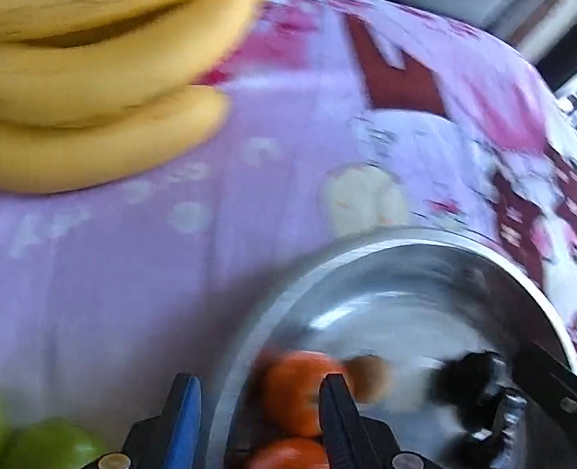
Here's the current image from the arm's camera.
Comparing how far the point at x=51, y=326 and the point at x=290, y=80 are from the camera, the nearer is the point at x=51, y=326.
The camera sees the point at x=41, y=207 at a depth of 18.2 cm.
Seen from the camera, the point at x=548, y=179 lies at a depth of 31.3 cm.
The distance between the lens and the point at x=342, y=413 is 9.6 cm.
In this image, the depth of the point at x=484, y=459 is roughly 18.2 cm.
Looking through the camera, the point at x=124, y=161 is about 19.4 cm away.
